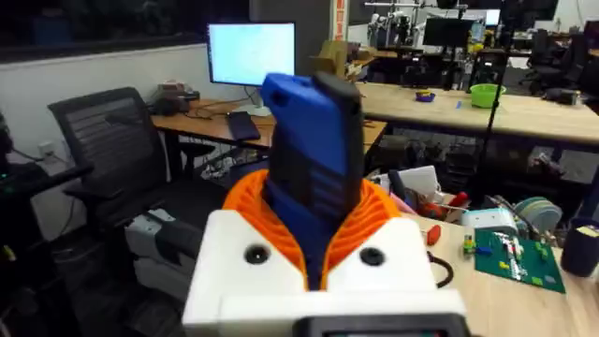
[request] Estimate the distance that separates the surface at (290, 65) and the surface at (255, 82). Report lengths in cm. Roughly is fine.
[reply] 26
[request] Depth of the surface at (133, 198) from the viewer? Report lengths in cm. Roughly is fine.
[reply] 176
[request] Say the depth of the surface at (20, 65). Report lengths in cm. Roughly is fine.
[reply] 173
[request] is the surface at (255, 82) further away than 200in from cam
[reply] no
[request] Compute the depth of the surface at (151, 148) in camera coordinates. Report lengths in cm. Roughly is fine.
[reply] 189
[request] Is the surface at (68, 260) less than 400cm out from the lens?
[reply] yes
